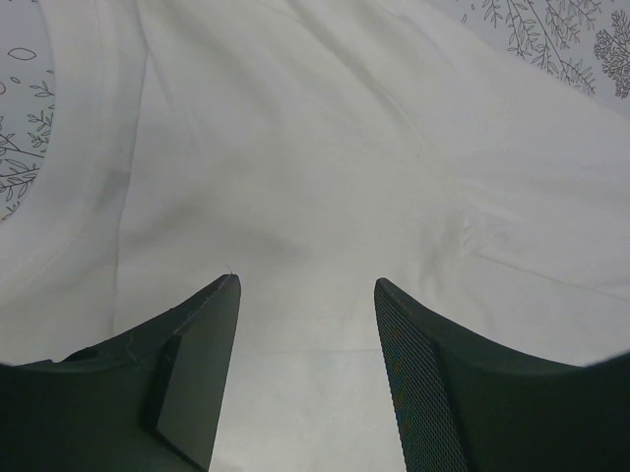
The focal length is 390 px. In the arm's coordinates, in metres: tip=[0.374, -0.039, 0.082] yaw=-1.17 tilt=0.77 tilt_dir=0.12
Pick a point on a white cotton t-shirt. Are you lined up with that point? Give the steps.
White cotton t-shirt: at (327, 147)
Going straight down, the gripper lands at: (275, 256)
Error right in the image ≈ 0.029 m
Error up in the image ≈ 0.058 m
Image right, in the arm's axes = (cos(yaw), sin(yaw)) = (cos(-1.17), sin(-1.17)) = (0.390, -0.921)
Image up, in the arm's axes = (-sin(yaw), cos(yaw)) = (0.921, 0.390)
Move = error right × image right + error up × image up = 0.029 × (0.390, -0.921) + 0.058 × (0.921, 0.390) = (0.065, -0.004) m
Target = tip + move = (0.374, -0.039) + (0.065, -0.004) = (0.439, -0.043) m
Distance to move = √(0.065² + (-0.004)²) = 0.065 m
Lined up (within 0.02 m)? 0.065 ≥ 0.02, so no
